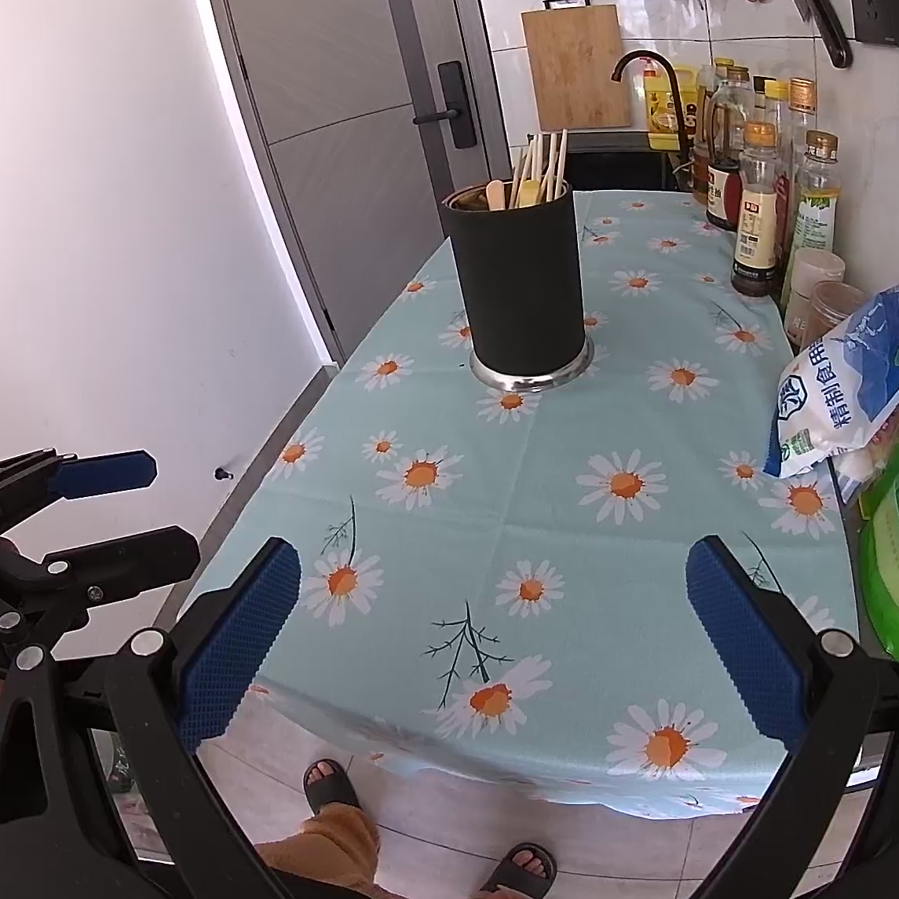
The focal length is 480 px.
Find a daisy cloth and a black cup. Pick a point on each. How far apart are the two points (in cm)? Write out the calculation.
Daisy cloth: at (493, 617), depth ~ 27.7 cm
Black cup: at (519, 256), depth ~ 35.7 cm
Gap across the image ~ 24.6 cm
Depth gap = 35.7 - 27.7 = 8.0 cm
Total distance = sqrt(gap across the image**2 + depth gap**2) = sqrt(24.6**2 + 8.0**2) = 25.9 cm
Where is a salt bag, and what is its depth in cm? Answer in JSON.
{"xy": [842, 387], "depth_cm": 28.7}
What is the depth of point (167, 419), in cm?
133.5
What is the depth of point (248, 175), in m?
1.512
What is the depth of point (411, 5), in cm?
102.4
